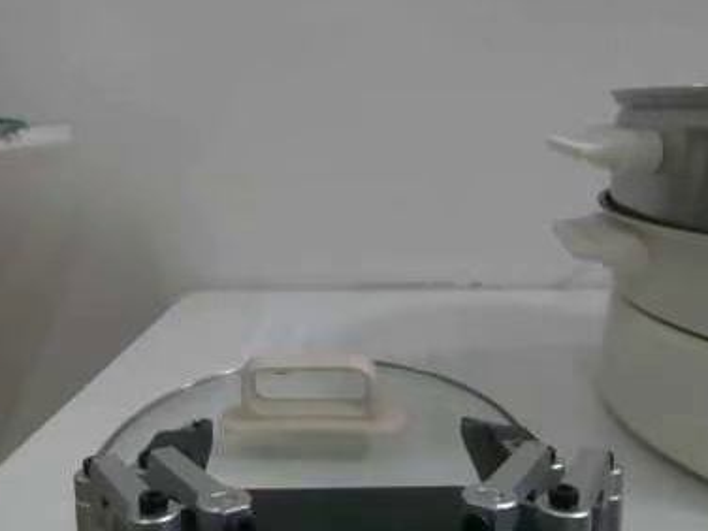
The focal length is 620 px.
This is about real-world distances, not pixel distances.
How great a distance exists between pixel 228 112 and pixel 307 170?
0.113 m

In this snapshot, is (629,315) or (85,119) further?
(85,119)

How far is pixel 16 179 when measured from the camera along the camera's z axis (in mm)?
745

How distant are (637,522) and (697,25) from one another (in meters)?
0.534

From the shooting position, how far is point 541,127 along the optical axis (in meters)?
0.691

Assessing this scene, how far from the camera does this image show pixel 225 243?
2.454ft

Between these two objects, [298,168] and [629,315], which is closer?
[629,315]

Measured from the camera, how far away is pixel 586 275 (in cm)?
72.5

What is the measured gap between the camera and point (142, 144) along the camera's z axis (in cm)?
72.4

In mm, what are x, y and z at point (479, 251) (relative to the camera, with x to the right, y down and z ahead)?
(143, -16, 729)

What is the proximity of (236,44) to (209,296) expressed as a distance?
291mm

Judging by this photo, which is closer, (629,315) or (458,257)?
(629,315)

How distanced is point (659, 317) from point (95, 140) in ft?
2.073

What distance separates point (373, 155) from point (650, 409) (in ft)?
1.377

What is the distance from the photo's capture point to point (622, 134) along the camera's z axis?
373 millimetres

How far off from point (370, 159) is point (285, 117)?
4.23 inches

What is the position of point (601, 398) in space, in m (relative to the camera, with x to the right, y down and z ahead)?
(0.182, 0.098, 0.469)

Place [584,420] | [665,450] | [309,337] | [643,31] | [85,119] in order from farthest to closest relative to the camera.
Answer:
1. [85,119]
2. [643,31]
3. [309,337]
4. [584,420]
5. [665,450]

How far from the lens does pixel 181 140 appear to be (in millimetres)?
721

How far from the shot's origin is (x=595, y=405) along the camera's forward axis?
460 mm

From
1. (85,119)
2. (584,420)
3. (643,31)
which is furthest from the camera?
(85,119)

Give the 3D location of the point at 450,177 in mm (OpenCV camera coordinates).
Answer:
(108, -98, 711)

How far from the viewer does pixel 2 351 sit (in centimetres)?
80.5
